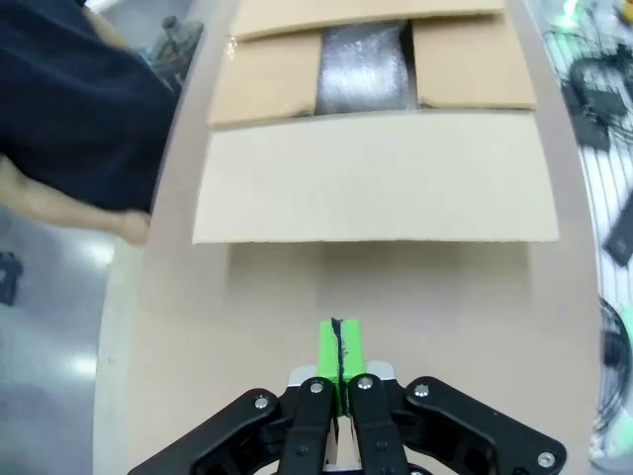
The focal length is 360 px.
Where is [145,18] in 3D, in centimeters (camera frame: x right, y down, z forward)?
(-133.5, -177.4, 224.0)

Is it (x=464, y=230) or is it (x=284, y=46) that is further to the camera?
(x=284, y=46)

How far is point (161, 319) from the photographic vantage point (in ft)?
1.46

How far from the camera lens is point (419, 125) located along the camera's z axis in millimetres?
313

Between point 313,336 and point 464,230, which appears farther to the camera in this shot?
point 313,336

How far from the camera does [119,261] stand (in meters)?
1.63

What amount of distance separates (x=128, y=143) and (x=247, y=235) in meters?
0.44

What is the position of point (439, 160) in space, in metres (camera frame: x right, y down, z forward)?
(0.111, -0.071, 0.297)

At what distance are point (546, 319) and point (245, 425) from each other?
13.89 inches

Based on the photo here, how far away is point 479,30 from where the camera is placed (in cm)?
32.7

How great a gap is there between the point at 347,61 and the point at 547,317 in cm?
36.2

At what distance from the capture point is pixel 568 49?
0.55 meters

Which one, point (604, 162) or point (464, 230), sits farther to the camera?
point (604, 162)

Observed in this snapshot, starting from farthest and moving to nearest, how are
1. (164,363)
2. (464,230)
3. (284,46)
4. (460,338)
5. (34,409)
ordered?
(34,409), (164,363), (284,46), (460,338), (464,230)

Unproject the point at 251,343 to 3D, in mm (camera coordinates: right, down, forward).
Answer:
(-72, 120, 402)

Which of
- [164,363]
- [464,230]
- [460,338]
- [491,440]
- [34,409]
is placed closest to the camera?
[491,440]

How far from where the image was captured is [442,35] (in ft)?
1.10

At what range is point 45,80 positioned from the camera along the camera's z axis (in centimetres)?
39.4

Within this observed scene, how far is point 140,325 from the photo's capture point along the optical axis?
0.45 meters

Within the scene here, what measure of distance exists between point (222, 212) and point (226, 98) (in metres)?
0.15

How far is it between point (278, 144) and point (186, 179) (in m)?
0.22

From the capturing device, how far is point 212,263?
447 millimetres

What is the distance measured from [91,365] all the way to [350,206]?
1799 millimetres
